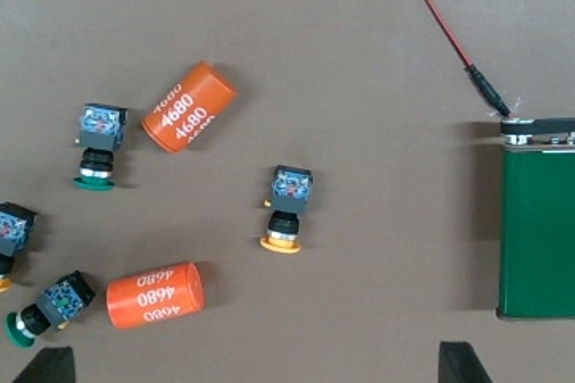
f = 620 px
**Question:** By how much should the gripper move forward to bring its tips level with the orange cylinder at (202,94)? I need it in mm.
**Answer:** about 388 mm

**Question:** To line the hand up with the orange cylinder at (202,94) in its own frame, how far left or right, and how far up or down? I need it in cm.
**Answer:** left: 7.7 cm, then up: 5.5 cm

